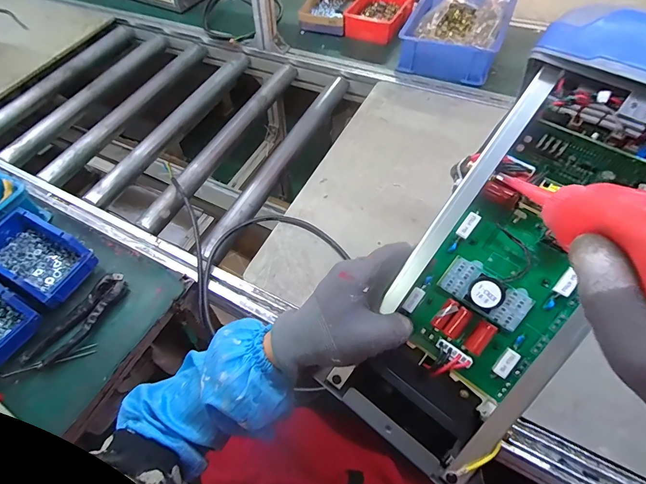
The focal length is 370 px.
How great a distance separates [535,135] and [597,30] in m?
0.076

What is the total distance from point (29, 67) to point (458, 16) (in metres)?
1.210

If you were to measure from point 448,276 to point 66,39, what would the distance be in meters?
1.339

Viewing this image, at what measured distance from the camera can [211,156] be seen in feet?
2.637

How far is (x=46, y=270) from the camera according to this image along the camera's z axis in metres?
0.563

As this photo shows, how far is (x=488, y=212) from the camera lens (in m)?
0.334

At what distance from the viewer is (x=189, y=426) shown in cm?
33.4

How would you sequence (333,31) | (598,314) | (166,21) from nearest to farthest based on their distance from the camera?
(598,314) < (333,31) < (166,21)

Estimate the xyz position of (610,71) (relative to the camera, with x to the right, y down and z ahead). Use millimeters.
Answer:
(191, -115, 273)

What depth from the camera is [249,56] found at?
3.420ft

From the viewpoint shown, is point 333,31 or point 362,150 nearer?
point 362,150

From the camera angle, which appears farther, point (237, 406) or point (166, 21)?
point (166, 21)

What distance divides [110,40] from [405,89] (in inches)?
37.89

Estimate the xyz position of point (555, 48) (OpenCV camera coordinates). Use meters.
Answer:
(0.166, -0.140, 0.289)

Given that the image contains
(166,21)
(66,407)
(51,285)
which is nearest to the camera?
(66,407)

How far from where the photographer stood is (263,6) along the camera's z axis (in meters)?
0.913

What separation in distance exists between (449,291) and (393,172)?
0.432 m

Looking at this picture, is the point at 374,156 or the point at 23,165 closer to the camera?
the point at 374,156

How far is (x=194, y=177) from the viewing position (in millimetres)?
771

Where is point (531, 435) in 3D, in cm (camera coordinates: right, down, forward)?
(25.5, 24.1, 49.3)

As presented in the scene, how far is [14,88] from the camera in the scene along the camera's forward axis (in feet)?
3.141

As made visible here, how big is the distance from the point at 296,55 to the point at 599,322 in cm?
100.5

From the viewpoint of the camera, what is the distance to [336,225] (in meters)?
0.657
